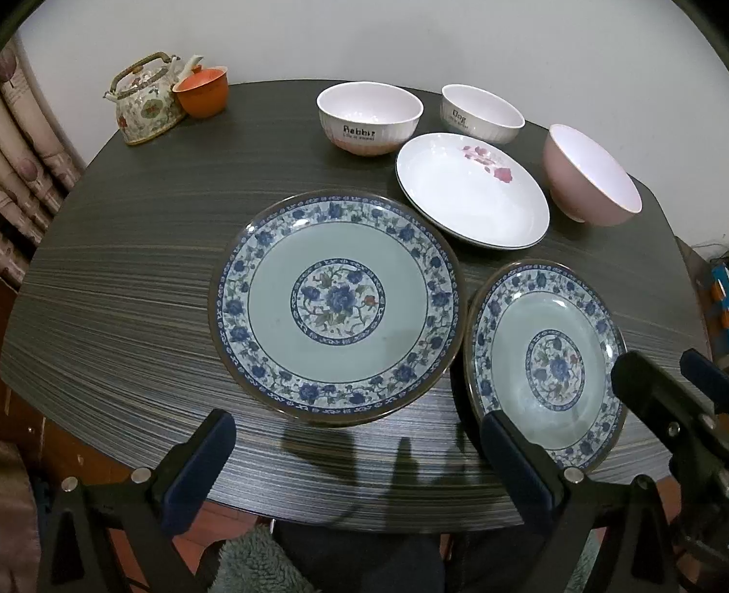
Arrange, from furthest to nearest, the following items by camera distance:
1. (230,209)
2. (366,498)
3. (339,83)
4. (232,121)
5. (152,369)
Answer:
1. (339,83)
2. (232,121)
3. (230,209)
4. (152,369)
5. (366,498)

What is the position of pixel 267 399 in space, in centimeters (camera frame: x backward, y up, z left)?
(-17.7, -6.5, 6.2)

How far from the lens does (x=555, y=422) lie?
196 mm

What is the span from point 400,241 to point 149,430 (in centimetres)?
26.3

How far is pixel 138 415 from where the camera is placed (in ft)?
0.58

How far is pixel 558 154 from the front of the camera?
25.2cm

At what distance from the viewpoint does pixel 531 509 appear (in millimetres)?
60

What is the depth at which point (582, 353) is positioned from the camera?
226 millimetres

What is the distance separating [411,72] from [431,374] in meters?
0.47

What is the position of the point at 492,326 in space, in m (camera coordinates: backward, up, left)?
(-0.225, -0.023, -0.103)

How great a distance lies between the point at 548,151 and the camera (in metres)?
0.27

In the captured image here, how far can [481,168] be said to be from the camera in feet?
1.03

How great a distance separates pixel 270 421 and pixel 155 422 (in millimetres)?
99

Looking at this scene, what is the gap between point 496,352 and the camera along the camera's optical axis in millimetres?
218

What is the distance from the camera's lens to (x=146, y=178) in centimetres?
29.3

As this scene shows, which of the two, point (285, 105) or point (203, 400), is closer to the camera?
point (203, 400)

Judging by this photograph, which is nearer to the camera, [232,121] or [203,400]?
[203,400]

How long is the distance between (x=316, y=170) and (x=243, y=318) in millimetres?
179

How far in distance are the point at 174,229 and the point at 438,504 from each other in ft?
1.11

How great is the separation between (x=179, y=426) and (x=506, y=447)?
21.6 centimetres

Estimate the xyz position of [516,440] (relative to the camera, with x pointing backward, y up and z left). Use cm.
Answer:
(-8.0, -4.6, -5.0)

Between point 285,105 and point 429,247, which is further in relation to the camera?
point 285,105

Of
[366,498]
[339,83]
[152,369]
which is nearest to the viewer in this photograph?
[366,498]
